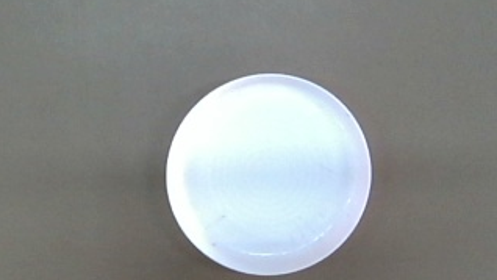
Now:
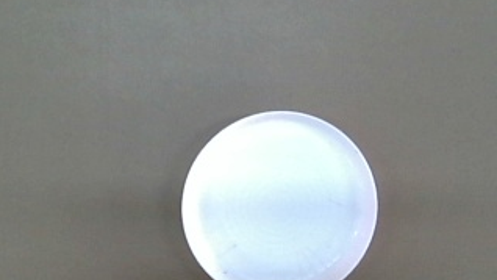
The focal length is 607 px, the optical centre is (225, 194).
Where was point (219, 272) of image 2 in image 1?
[207, 245]
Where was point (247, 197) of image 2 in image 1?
[235, 166]
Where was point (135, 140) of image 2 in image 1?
[115, 108]
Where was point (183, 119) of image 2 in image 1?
[165, 85]
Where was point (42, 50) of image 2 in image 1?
[15, 15]
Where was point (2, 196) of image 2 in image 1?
out of view
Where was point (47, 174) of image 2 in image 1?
[25, 146]
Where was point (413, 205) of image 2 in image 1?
[409, 170]
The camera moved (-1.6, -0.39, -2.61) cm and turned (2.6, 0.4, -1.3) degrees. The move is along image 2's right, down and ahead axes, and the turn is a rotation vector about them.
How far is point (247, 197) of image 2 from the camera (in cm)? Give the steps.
In image 1: (235, 166)
Lens distortion: small
With the camera's turn undone = (235, 166) rotated by (-2.6, -0.4, 1.3) degrees = (231, 194)
Shift in x = 231 - 247 = -16 px
Pixels from centre = 231 - 225 = 6 px
Depth = (focal length · move right - pixels from centre · move ahead) / shift = (607 · (-1.6) - 6 · (-2.61)) / (-16) = (-971.2 - (-15.66)) / (-16) = -955.54 / (-16) = 59.7 cm
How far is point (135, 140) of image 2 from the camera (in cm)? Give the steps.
In image 1: (115, 108)
Lens distortion: small
With the camera's turn undone = (115, 108) rotated by (-2.6, -0.4, 1.3) degrees = (113, 133)
Shift in x = 113 - 135 = -22 px
Pixels from centre = 113 - 225 = -112 px
Depth = (focal length · move right - pixels from centre · move ahead) / shift = (607 · (-1.6) - (-112) · (-2.61)) / (-22) = (-971.2 - 292.32) / (-22) = -1263.52 / (-22) = 57.4 cm
